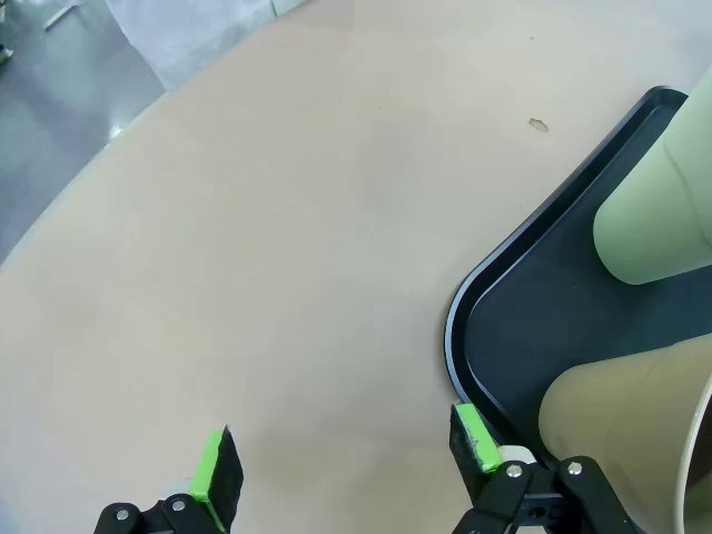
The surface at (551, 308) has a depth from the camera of 23.2 cm.
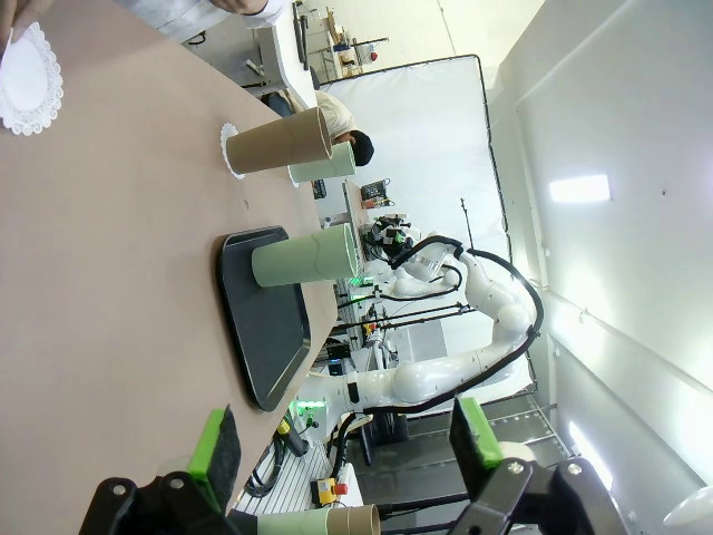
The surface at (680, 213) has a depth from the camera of 172.2 cm.
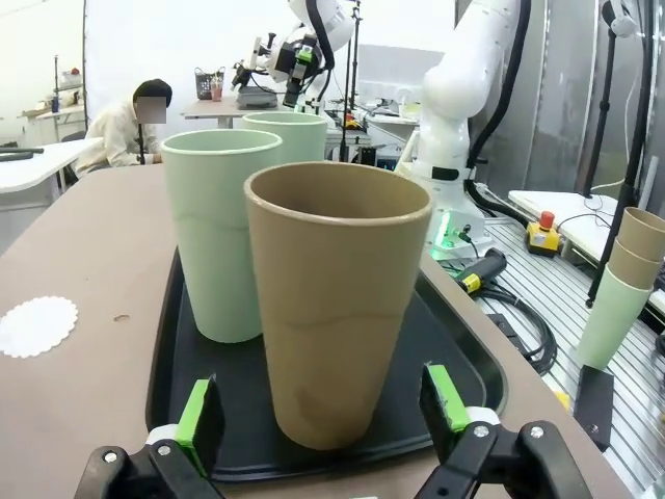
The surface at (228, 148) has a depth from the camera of 28.7 cm.
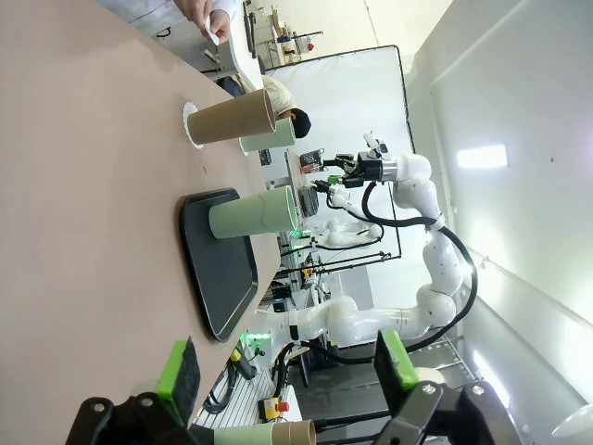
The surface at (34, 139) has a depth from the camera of 23.4 cm.
